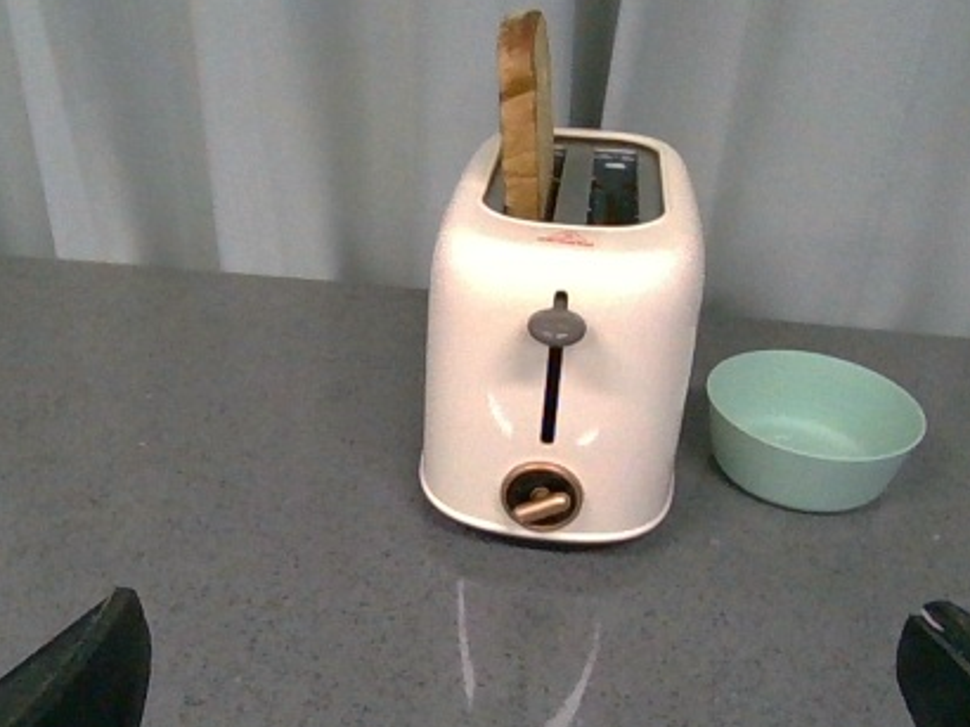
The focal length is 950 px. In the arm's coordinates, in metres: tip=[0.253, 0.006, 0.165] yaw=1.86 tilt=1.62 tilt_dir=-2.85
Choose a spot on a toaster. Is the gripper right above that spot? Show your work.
Toaster: pixel (561, 316)
Spot straight below the gripper: below the picture
Offset right in the picture ~ 0.048 m
Offset up in the picture ~ 0.289 m
Picture right, in the arm's axes = (cos(yaw), sin(yaw)) = (cos(1.86), sin(1.86)) = (-0.285, 0.958)
Picture up, in the arm's axes = (-sin(yaw), cos(yaw)) = (-0.958, -0.285)
Move = offset right * picture right + offset up * picture up = 0.048 * (-0.285, 0.958) + 0.289 * (-0.958, -0.285) = (-0.291, -0.036) m
Target = tip + move = (0.253, 0.006) + (-0.291, -0.036) = (-0.038, -0.030) m
Distance to move = sqrt((-0.291)**2 + (-0.036)**2) = 0.293 m
Lined up (within 0.02 m)? 0.293 >= 0.02, so no
